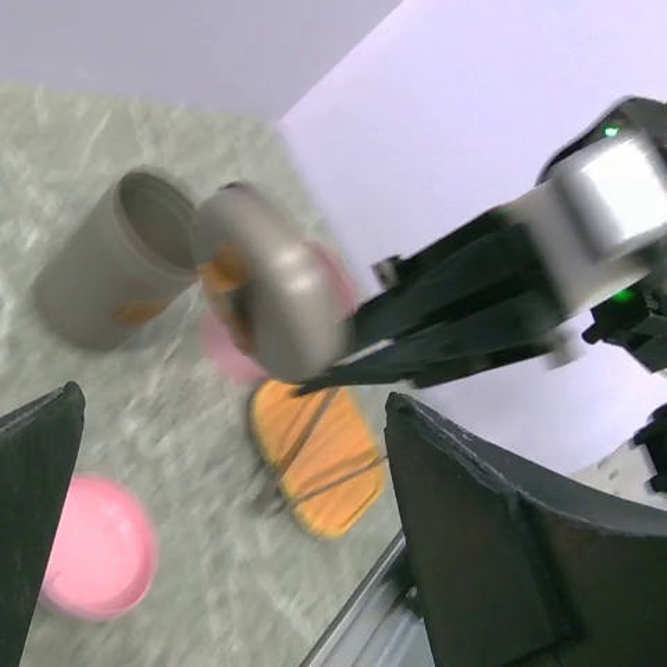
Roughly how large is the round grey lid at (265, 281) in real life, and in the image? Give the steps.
True size ≈ 9.9 cm
Opposite edges: (210, 197), (324, 369)
Size in pixels = √((324 - 210)² + (369 - 197)²) = 206 px
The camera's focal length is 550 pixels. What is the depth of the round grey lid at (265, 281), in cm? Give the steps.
Distance from the camera = focal length · true size / size in pixels = 550 · 9.9 / 206 = 26.4 cm
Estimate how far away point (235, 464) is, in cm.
59.8
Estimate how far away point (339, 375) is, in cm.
27.6
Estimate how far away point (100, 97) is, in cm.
71.9
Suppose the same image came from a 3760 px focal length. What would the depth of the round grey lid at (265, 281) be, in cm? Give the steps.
Distance from the camera = focal length · true size / size in pixels = 3760 · 9.9 / 206 = 180.7 cm
